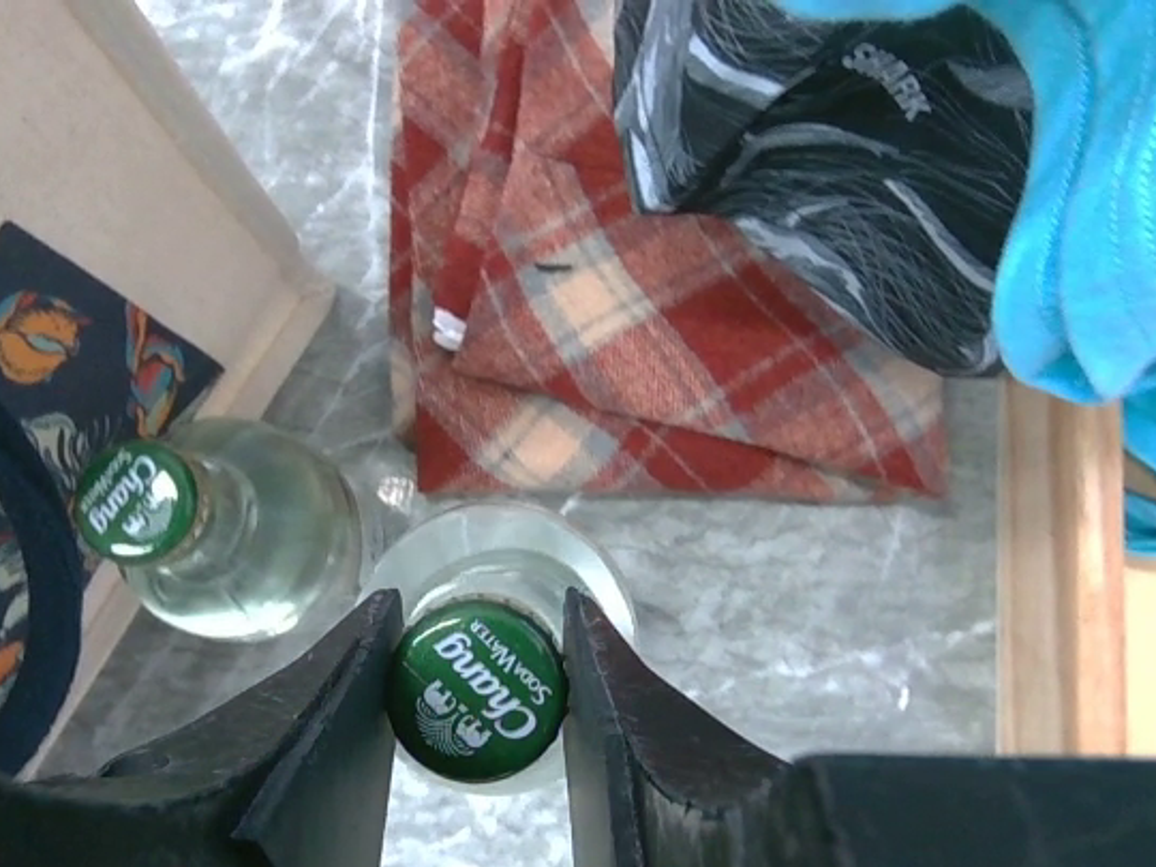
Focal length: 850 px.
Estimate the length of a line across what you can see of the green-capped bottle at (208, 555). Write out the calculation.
Physical size ≈ 5.7 cm
Endpoints: (174, 623), (273, 431)
Apparent size = √((273 − 174)² + (623 − 431)²) = 216 px
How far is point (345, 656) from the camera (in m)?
0.112
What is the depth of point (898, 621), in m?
0.340
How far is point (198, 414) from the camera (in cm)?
32.0
